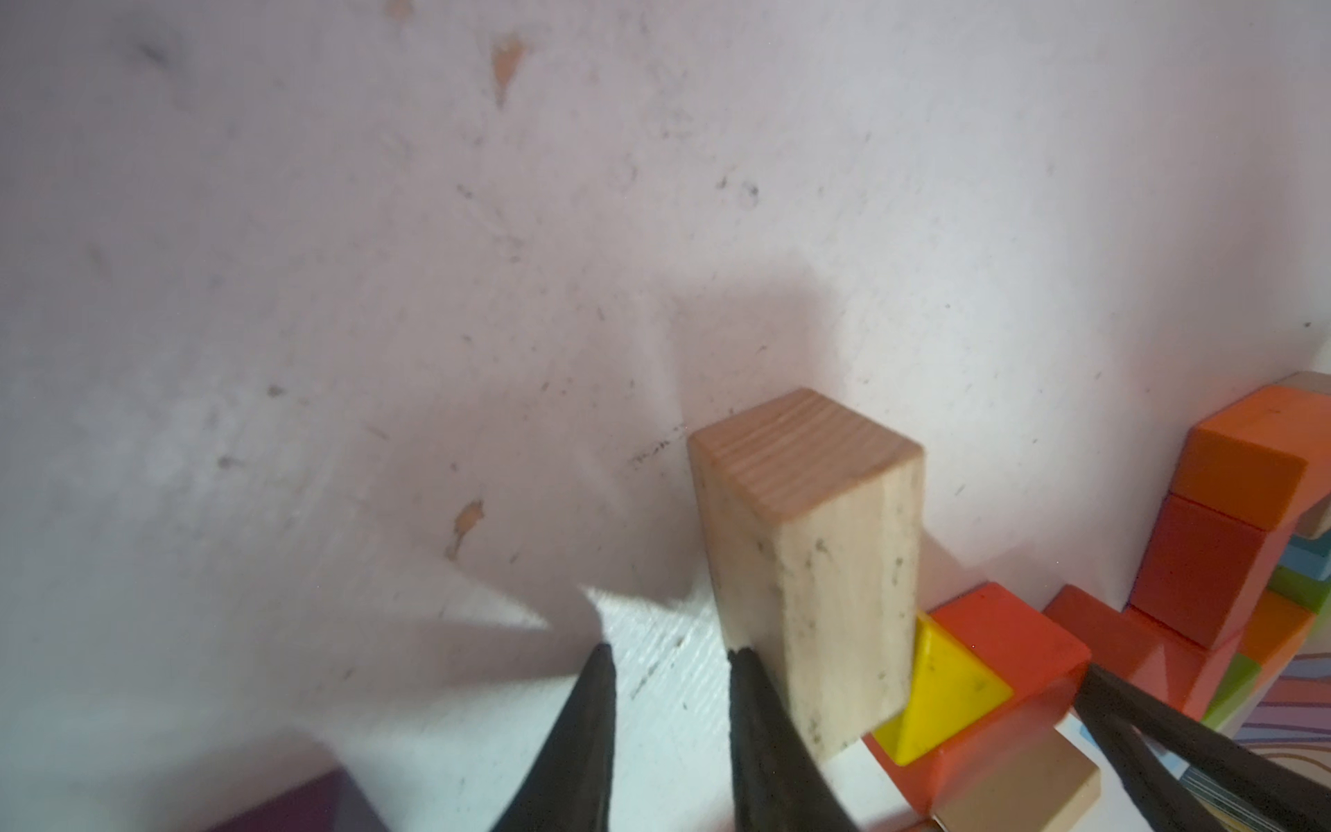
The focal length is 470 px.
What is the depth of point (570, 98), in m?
0.06
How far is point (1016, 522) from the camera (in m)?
0.15
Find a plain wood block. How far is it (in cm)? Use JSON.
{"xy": [813, 576], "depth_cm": 7.1}
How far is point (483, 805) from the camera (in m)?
0.10
